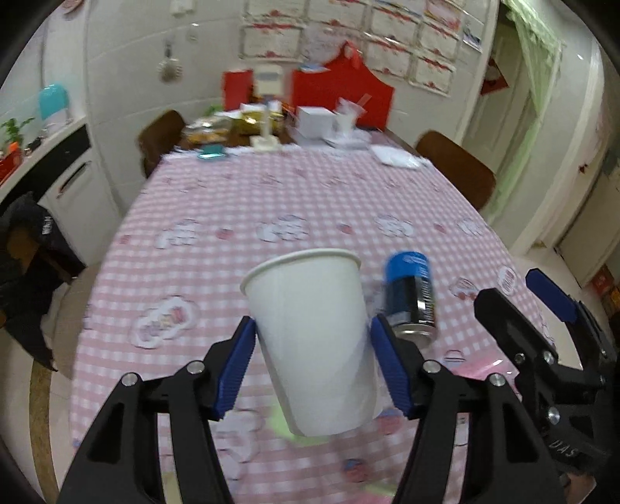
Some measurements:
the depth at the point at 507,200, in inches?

62.1 in

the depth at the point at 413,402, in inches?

2.4 in

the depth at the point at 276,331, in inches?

4.2 in

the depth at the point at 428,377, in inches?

2.7 in

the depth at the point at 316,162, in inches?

22.0 in

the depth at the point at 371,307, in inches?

11.9 in

